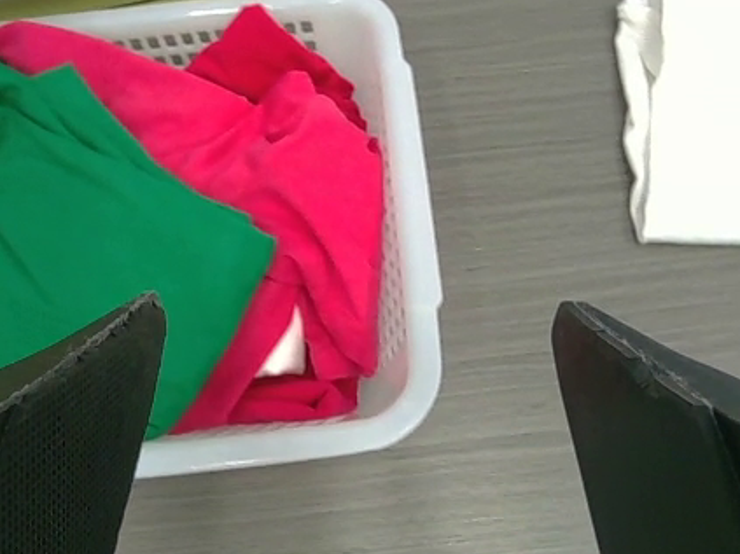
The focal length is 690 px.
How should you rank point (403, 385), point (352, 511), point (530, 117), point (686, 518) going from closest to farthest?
point (686, 518) < point (403, 385) < point (352, 511) < point (530, 117)

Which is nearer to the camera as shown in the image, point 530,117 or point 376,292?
point 376,292

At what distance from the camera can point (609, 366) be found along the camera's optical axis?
11.7 cm

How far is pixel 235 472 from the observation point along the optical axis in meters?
0.40

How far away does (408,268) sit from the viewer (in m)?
0.32

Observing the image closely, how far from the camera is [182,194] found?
329 millimetres

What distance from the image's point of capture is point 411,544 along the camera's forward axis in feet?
1.23

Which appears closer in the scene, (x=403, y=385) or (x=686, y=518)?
(x=686, y=518)

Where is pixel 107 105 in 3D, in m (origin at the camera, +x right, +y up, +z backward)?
(-0.149, 0.097, -0.383)

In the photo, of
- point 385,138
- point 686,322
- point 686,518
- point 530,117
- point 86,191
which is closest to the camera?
point 686,518

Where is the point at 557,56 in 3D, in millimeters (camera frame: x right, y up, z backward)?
(138, 162, -493)

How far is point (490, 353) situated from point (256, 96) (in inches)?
8.24

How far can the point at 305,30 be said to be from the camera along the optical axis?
40.4cm

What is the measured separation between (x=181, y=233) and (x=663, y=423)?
10.50 inches

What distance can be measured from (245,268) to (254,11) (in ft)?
0.51

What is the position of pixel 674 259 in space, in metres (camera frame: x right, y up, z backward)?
(0.192, 0.011, -0.429)

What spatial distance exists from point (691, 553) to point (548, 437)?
313 mm

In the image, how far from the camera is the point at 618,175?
17.83 inches

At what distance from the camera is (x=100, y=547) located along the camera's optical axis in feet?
0.38

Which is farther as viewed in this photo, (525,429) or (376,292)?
(525,429)

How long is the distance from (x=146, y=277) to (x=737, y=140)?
368mm

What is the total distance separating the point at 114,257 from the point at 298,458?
12.9 centimetres

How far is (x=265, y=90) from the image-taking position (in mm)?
408
